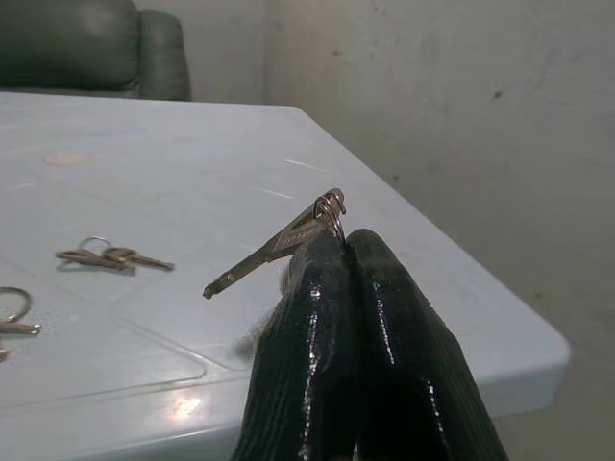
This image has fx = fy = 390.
What distance separates the point at 226,415 from the camera? Around 18.9 cm.
Which object, the point at 455,270 or the point at 410,309, has more distance to the camera? The point at 455,270, I'd say.
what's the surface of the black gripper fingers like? they're shiny and black with fine ridges running along them.
Check which of the point at 319,234 and the point near 280,245 is farther from the camera. The point near 280,245 is deeper.
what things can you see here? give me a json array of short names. ["keys", "key rings", "white table", "black gripper fingers", "green padded seat", "wall"]
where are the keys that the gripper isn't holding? they're lying on the white table, to the left of the gripper.
